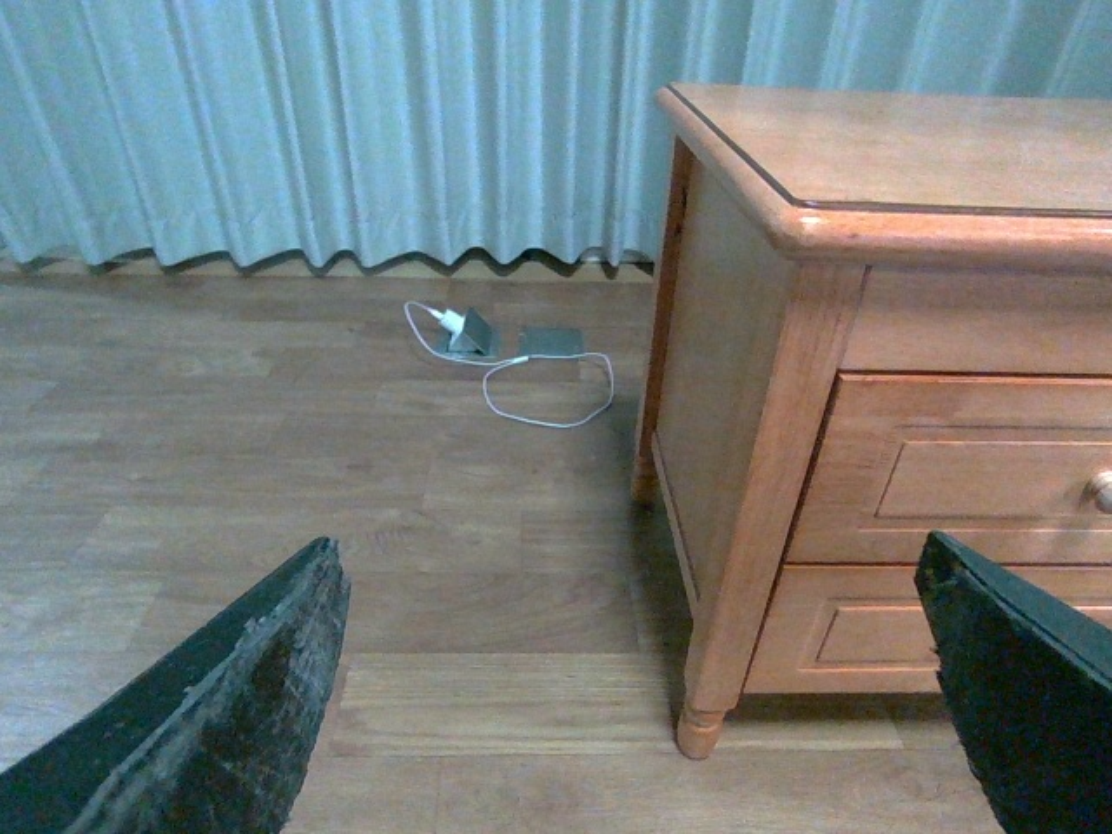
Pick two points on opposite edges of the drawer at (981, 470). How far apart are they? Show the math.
Physical size ≈ 18.5 cm
Endpoints: (813, 468), (1100, 472)
Apparent size = √((1100 − 813)² + (472 − 468)²) = 287 px
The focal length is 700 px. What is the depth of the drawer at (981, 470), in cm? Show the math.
Depth = focal length × physical size ÷ apparent size = 700 × 18.5 ÷ 287 = 45.1 cm
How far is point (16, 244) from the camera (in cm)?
151.5
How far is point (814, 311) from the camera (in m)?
0.36
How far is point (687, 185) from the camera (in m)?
0.66
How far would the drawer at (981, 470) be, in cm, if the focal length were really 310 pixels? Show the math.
Depth = focal length × physical size ÷ apparent size = 310 × 18.5 ÷ 287 = 20.0 cm
